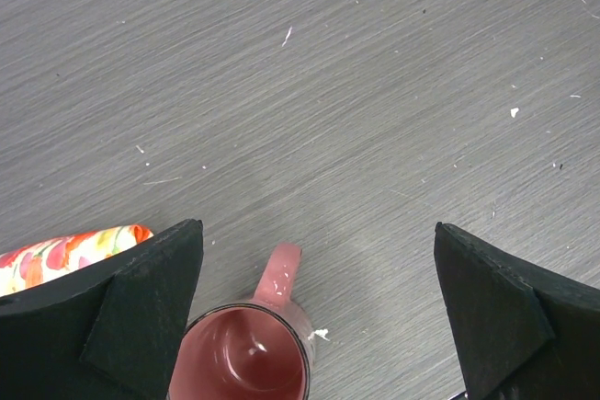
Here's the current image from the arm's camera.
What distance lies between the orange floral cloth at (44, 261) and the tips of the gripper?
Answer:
approx. 0.288 m
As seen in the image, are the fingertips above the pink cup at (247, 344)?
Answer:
yes
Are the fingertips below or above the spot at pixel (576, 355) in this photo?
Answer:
above
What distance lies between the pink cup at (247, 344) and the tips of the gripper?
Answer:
approx. 0.233 m
